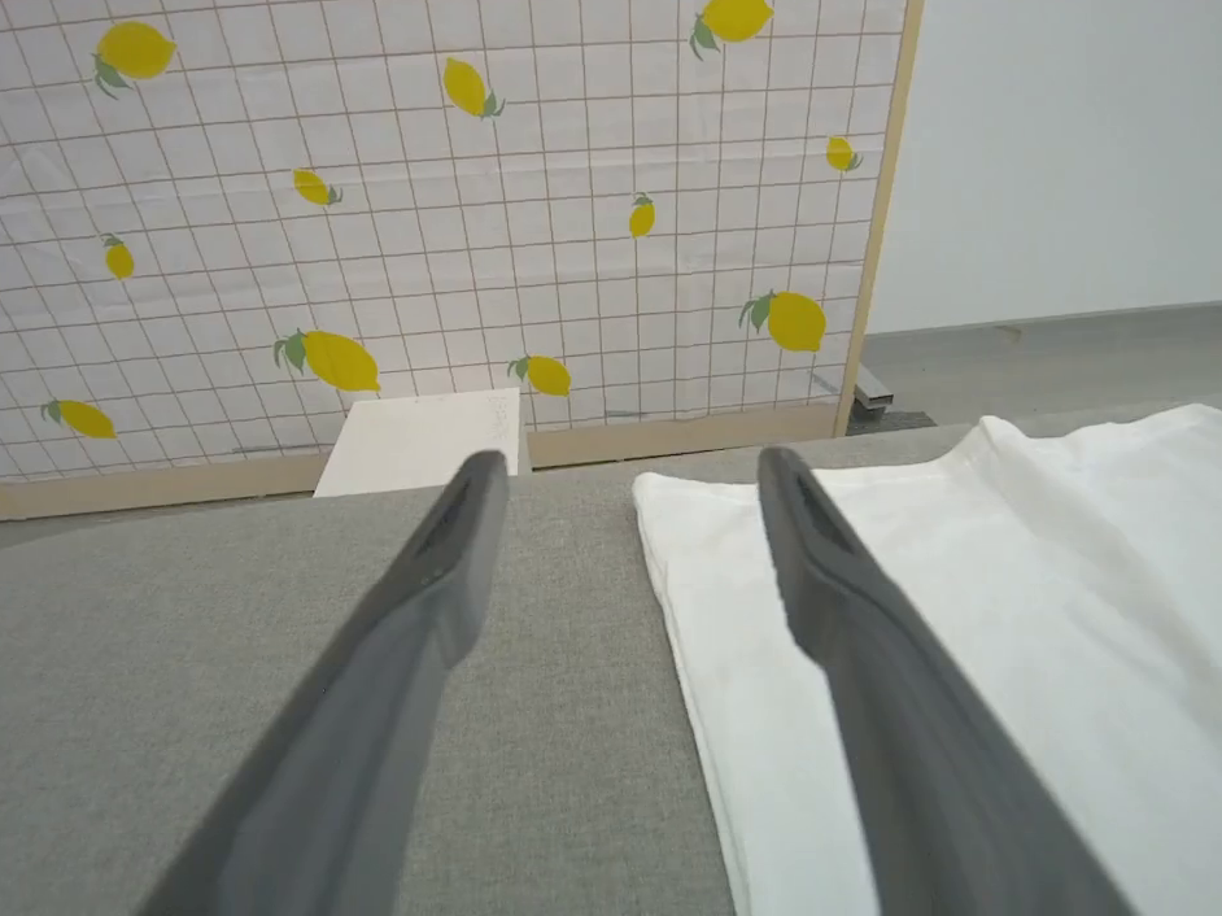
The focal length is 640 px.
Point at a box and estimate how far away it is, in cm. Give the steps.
Pixel: (420, 441)
Endpoints: (332, 451), (523, 428)
Span in pixels = √((523 − 332)² + (451 − 428)²) = 192 px
Real span ≈ 22.9 cm
Depth = focal length × real span / span in pixels = 640 × 22.9 / 192 = 76.3 cm
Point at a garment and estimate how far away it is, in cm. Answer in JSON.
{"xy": [1076, 631], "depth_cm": 23.8}
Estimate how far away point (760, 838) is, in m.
0.18
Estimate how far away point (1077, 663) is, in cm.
22.6
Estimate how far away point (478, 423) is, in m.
0.79
